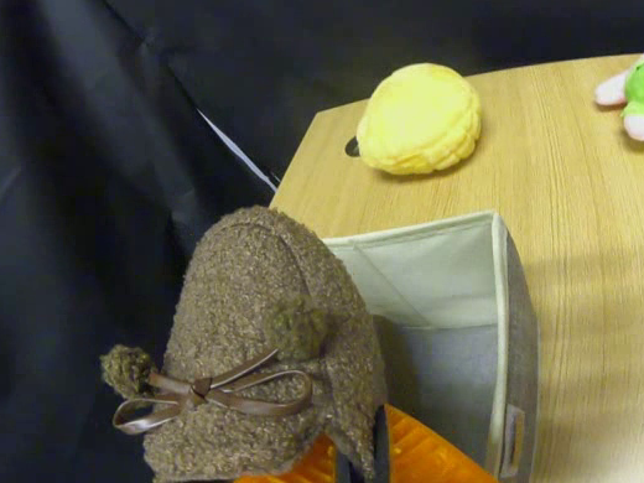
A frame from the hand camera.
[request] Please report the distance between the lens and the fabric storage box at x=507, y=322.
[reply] about 0.168 meters
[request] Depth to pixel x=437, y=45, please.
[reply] about 0.625 meters
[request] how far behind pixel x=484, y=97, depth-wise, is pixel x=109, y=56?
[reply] about 0.168 meters
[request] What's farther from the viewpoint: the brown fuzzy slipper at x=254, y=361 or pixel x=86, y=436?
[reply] pixel x=86, y=436
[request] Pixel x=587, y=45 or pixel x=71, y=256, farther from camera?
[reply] pixel x=71, y=256
